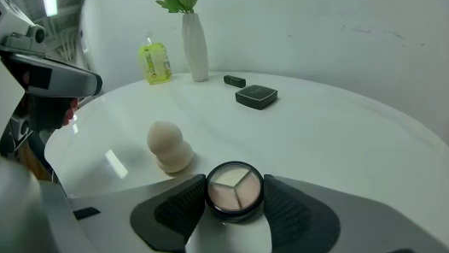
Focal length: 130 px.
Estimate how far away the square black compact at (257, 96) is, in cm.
25.7
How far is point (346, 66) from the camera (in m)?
0.309
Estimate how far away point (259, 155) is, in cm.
14.3
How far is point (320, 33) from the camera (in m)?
0.306
